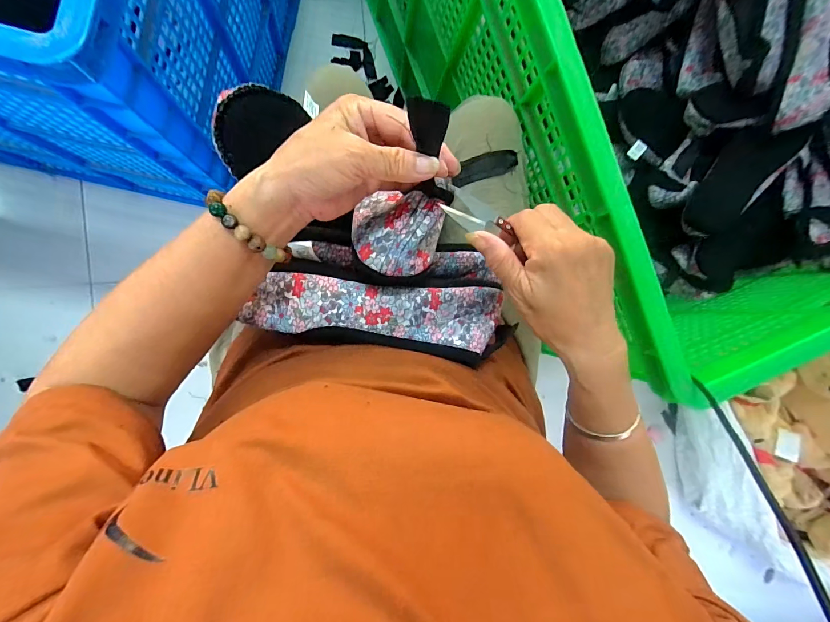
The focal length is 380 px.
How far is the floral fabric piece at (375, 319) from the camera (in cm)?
32.1
